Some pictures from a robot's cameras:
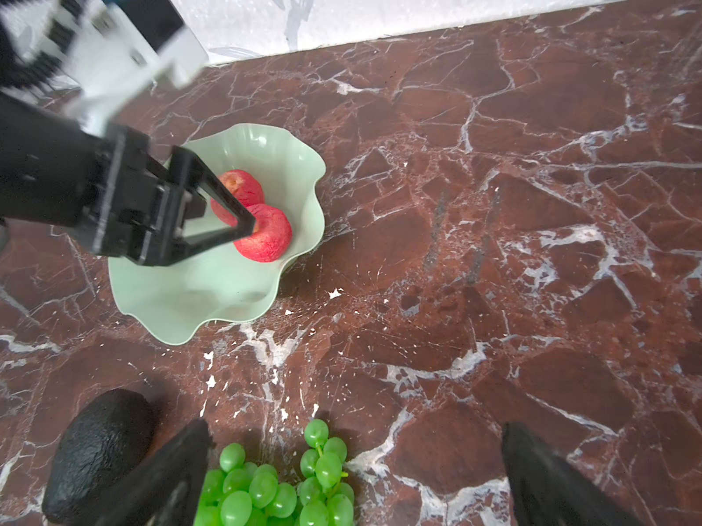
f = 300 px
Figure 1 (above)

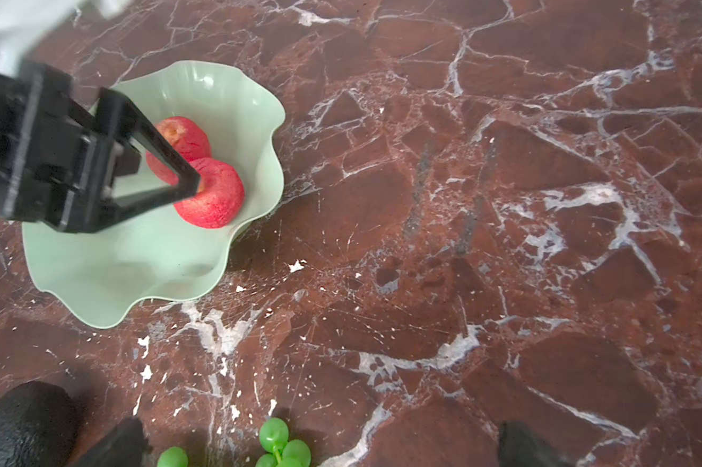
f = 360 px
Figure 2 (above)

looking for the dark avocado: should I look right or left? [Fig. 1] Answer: Left
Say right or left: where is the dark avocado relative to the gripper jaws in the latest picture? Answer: Left
